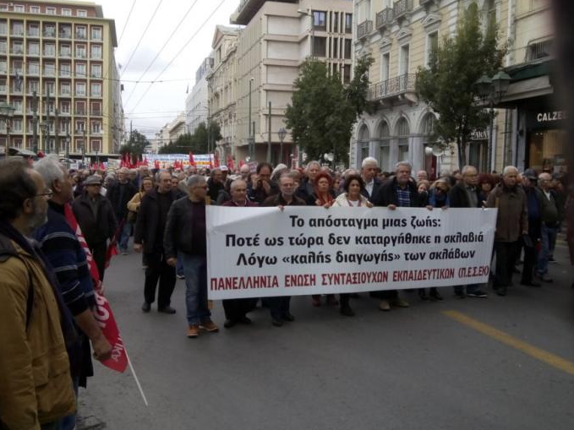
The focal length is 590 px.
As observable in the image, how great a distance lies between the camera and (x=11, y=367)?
226cm

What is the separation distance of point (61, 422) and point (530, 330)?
5.36 metres

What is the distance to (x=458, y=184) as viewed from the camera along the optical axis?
28.9 feet

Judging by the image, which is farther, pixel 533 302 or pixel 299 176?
pixel 299 176

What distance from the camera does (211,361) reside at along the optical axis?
569 centimetres

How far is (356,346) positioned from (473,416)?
1917mm

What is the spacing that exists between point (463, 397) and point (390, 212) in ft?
11.5

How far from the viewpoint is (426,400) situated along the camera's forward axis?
4570 millimetres

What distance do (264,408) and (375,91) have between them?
1266 inches

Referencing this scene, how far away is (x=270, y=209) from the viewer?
23.5ft

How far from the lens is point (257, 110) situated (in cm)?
6667

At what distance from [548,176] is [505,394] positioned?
6139 millimetres

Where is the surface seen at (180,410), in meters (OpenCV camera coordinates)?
(-0.81, 1.50, 4.51)

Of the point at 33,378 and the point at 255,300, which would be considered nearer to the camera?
the point at 33,378

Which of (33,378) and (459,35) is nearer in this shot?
(33,378)

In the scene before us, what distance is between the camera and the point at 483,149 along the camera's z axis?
2473 centimetres

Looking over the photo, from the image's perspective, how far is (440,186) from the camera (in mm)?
8866

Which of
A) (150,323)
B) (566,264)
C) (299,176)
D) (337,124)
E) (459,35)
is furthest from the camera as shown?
(337,124)

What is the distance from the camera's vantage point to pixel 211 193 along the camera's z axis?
12.4m

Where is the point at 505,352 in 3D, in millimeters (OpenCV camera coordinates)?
(2175, 1369, 5770)

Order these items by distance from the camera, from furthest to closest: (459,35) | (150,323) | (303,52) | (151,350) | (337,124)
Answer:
(303,52)
(337,124)
(459,35)
(150,323)
(151,350)

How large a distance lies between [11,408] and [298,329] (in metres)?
4.74

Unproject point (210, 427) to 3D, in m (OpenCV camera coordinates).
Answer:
(-0.54, 1.51, 4.21)
